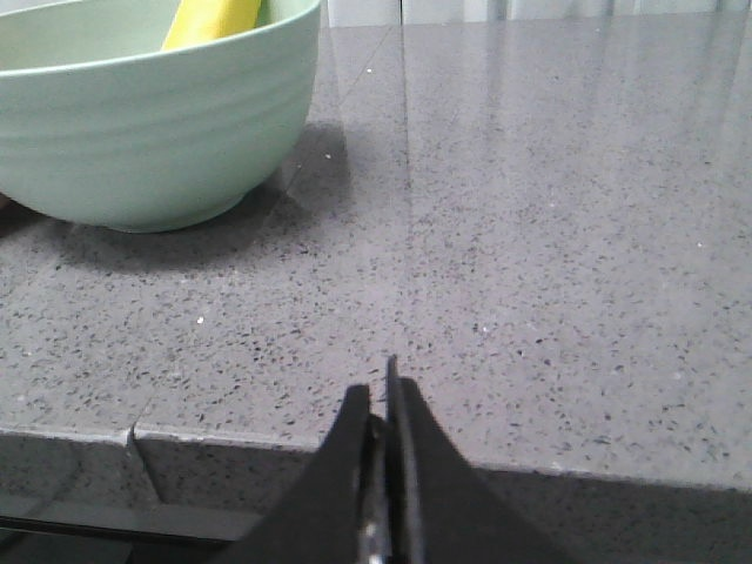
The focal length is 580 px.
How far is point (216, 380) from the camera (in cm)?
21.0
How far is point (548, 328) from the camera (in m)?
0.220
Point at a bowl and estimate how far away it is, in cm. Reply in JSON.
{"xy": [126, 135], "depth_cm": 23.2}
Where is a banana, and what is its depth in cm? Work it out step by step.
Position in the image: (202, 20)
Opposite edges: (172, 25), (254, 25)
Apparent span = 254 − 172 = 82 px
Physical span ≈ 4.6 cm
Distance from the camera = focal length × physical span / apparent span = 580 × 4.6 / 82 = 32.5 cm
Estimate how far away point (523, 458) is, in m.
0.172
